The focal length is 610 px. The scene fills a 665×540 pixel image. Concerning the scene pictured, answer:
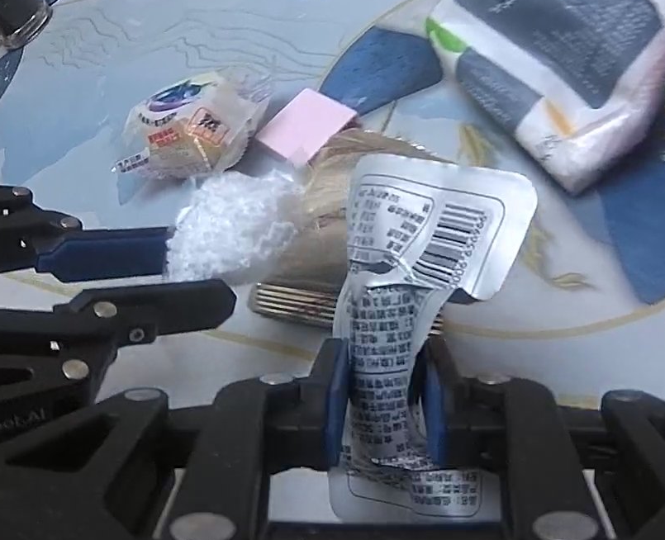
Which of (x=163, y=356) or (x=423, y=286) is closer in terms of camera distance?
(x=423, y=286)

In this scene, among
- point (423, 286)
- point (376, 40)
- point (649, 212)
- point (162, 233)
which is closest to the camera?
point (423, 286)

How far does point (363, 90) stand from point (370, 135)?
0.183ft

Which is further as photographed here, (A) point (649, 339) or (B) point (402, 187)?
(A) point (649, 339)

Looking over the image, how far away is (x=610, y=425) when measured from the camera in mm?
83

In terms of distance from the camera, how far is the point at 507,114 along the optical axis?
0.840 feet

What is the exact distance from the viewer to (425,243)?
135 millimetres

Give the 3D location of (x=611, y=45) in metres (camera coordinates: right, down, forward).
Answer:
(0.114, -0.091, 0.223)

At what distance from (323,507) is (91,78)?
0.38m

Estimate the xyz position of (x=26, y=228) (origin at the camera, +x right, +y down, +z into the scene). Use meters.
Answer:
(-0.102, -0.012, 0.186)

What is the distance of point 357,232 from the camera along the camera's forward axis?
5.80 inches

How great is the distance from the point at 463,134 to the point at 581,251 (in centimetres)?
8.7

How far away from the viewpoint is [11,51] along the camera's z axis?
1.790 ft

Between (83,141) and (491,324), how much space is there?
31.1 cm

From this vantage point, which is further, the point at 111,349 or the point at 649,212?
the point at 649,212

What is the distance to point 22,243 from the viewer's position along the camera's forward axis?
0.19 metres

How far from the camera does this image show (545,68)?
253 millimetres

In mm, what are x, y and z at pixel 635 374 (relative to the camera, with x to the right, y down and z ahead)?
(112, 41, 208)

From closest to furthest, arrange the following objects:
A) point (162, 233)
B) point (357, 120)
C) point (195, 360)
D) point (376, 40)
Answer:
point (162, 233) < point (195, 360) < point (357, 120) < point (376, 40)

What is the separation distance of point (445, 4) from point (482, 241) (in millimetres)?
192

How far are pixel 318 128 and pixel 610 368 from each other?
186 millimetres

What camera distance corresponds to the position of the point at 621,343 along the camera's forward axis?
21.6 centimetres

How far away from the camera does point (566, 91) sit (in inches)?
9.75
